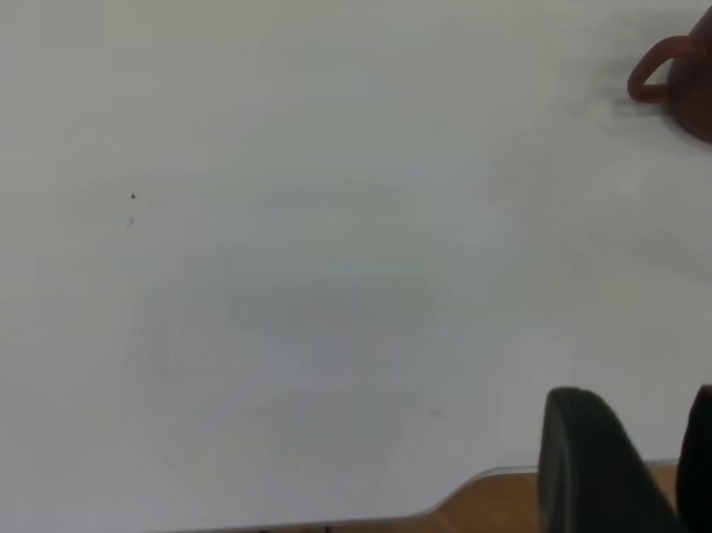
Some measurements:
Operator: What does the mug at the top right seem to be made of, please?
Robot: It seems to be made of ceramic.
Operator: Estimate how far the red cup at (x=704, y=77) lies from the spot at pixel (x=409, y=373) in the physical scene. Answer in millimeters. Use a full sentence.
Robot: The 3D distance between the spot at pixel (x=409, y=373) and the red cup at (x=704, y=77) comes to 295 mm.
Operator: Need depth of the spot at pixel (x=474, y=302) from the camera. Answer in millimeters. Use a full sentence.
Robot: Looking through the camera, the spot at pixel (x=474, y=302) is about 521 mm away.
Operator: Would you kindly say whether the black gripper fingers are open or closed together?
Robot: Open, with a gap between
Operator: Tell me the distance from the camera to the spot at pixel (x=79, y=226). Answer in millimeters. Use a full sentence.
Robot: From the look of it, the spot at pixel (x=79, y=226) is 552 mm from the camera.
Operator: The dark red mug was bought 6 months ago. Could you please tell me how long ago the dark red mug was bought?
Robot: 6 months ago
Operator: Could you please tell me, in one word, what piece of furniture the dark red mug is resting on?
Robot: Table
